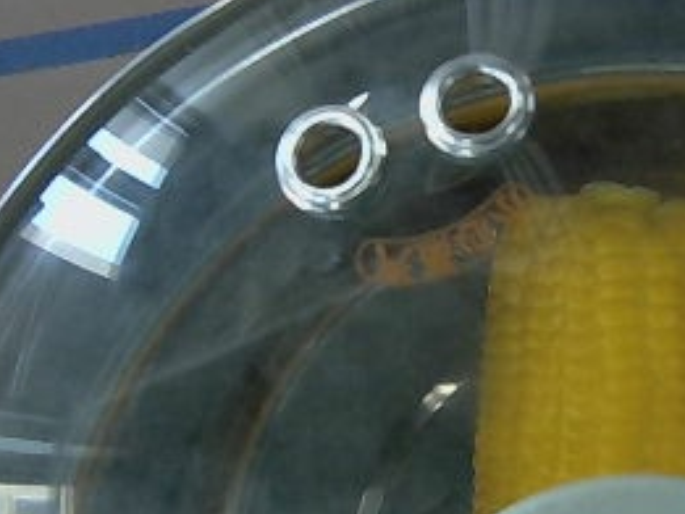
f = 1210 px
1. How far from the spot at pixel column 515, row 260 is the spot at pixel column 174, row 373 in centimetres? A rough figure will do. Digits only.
7
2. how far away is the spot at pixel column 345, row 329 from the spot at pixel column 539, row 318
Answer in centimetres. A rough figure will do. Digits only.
5
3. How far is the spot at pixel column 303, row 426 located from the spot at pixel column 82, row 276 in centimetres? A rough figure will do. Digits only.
7
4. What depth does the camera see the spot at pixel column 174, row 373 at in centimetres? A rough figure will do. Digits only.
23
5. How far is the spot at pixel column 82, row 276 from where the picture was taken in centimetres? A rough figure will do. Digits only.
21
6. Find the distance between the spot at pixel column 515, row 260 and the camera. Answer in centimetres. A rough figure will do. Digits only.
23
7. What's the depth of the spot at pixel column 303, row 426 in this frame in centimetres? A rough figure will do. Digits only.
26
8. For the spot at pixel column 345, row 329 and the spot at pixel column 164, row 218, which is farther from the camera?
spot at pixel column 345, row 329
